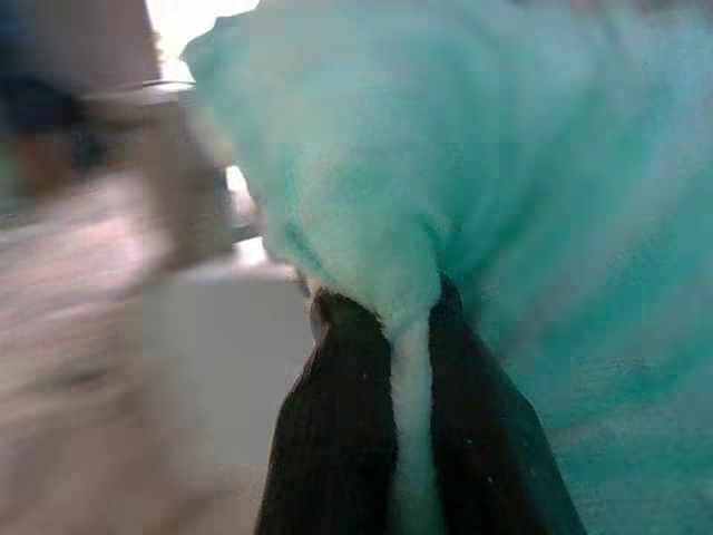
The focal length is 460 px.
Estimate how far from the lens pixel x=286, y=171 is. Tell me briefly.

Estimated at 83 millimeters.

At what distance from the camera does pixel x=607, y=347 appear? Tell me briefly.

Around 91 millimeters.

How far away from the viewer does pixel x=364, y=271 sit? Tell me briefly.

71 millimeters, roughly.

I need to know which is nearer the camera, pixel x=41, y=488 or pixel x=271, y=62. Tell me briefly.

Should be pixel x=271, y=62.

How far into the scene is pixel x=486, y=324, counting from the camera? Tell me briefly.

Close to 94 millimeters.

